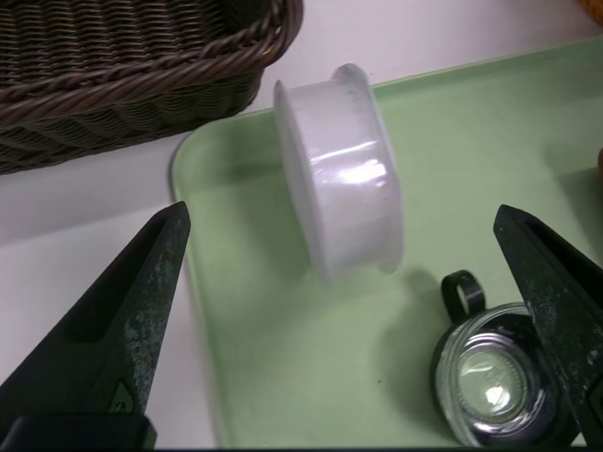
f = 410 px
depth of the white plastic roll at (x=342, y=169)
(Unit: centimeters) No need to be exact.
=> Around 16 centimeters
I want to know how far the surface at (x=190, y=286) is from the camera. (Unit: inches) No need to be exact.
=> Around 10 inches
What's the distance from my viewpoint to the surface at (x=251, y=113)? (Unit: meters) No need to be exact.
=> Around 0.27 meters
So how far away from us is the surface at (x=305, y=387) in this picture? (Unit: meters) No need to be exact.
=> Around 0.23 meters
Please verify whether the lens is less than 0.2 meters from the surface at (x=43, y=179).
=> No
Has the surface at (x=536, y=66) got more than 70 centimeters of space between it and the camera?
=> No
